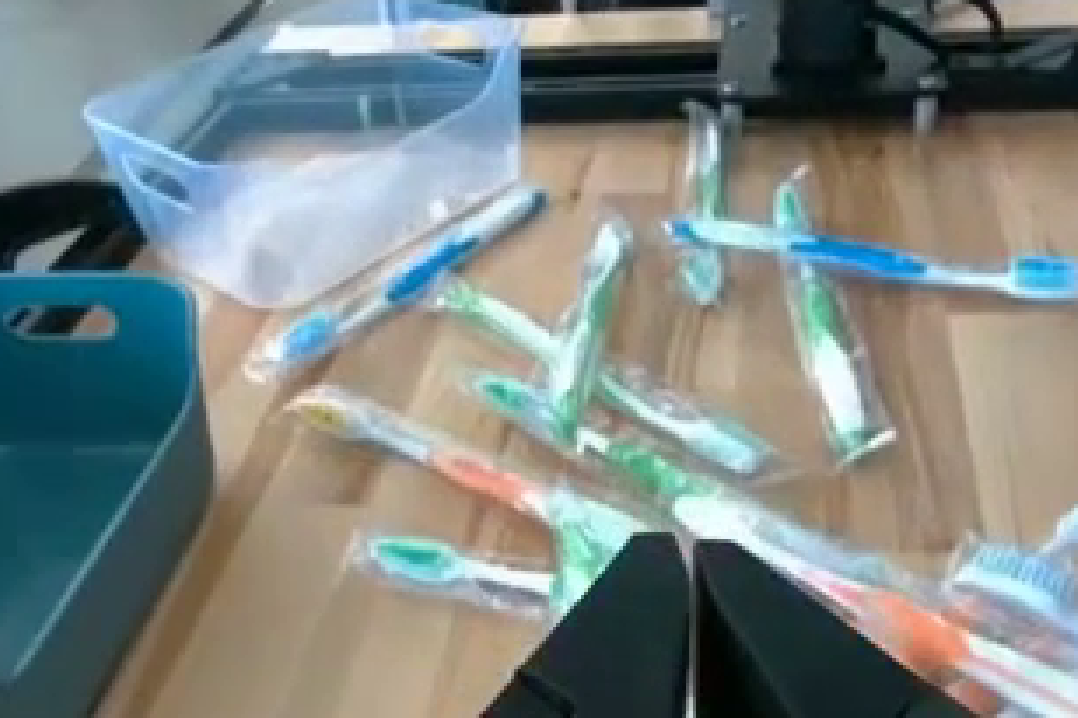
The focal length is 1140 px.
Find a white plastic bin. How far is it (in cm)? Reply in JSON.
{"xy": [285, 204], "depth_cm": 52.9}
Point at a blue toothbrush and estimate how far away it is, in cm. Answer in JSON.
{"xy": [1041, 278], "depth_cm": 49.0}
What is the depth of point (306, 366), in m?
0.507
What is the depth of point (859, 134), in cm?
63.4
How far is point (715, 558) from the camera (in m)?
0.101
